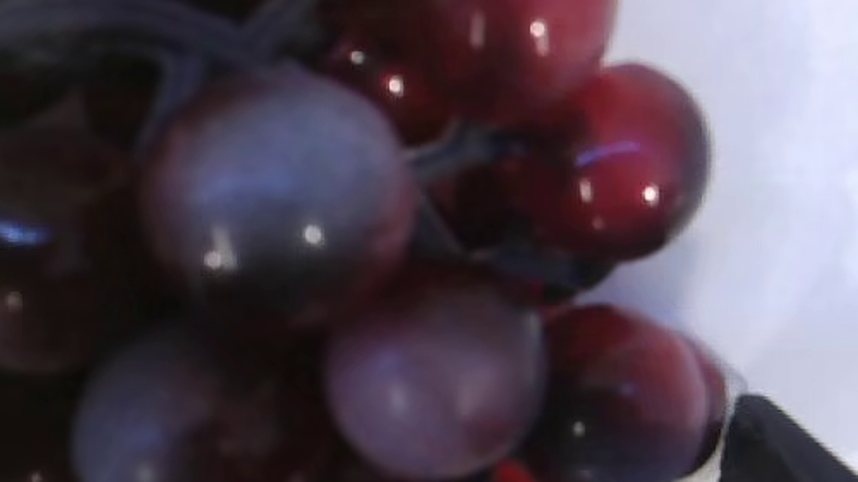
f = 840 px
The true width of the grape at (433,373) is 0.6 inches.
